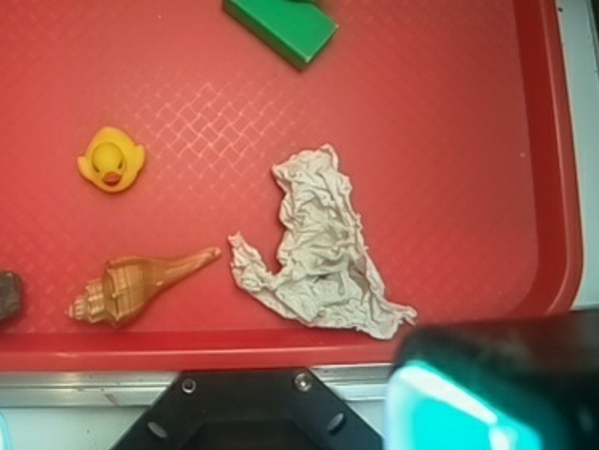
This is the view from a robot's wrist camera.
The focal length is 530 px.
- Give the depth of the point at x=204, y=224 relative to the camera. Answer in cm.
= 28.6
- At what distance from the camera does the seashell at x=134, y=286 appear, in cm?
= 25.6
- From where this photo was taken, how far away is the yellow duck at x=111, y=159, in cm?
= 26.4
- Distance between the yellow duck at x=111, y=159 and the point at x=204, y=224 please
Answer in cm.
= 6.1
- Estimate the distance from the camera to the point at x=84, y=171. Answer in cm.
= 26.8
